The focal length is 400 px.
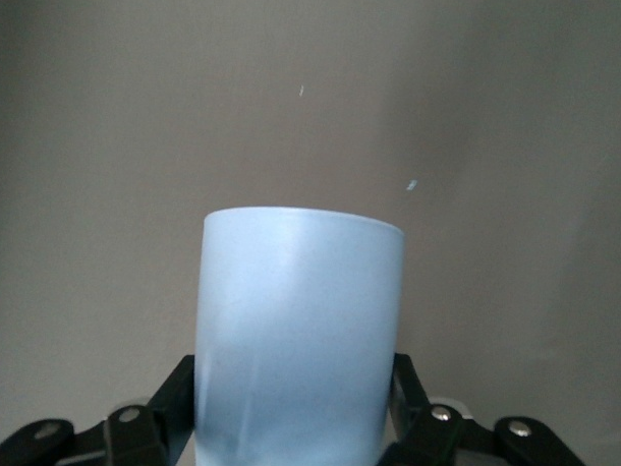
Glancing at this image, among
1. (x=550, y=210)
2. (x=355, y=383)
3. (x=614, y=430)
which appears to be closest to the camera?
(x=355, y=383)

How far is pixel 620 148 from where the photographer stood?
43.9cm

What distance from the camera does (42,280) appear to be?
45.4 centimetres

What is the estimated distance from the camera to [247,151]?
437 millimetres

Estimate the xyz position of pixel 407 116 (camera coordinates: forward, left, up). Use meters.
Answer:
(0.434, -0.107, 0.129)

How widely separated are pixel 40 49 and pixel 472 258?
529 mm

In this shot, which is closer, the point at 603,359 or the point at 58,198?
the point at 58,198

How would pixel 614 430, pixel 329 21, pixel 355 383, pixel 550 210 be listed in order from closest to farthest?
pixel 355 383, pixel 329 21, pixel 550 210, pixel 614 430

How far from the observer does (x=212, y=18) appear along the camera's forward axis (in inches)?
16.50

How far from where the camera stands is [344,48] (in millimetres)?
424

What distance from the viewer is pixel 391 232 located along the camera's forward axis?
5.04 inches

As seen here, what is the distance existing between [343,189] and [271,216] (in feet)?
1.104

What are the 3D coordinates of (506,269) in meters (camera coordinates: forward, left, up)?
(0.456, -0.229, -0.042)

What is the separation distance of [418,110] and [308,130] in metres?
0.123

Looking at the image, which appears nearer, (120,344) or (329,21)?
(329,21)

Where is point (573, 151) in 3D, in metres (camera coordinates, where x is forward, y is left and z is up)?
(0.439, -0.298, 0.093)

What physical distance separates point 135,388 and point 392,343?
17.30 inches

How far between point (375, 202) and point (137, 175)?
267 millimetres

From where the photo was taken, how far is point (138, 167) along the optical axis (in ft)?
1.440

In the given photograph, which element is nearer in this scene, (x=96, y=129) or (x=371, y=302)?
(x=371, y=302)

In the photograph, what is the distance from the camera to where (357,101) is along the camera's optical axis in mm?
431

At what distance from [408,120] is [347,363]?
1.215ft

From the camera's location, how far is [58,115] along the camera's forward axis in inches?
16.96
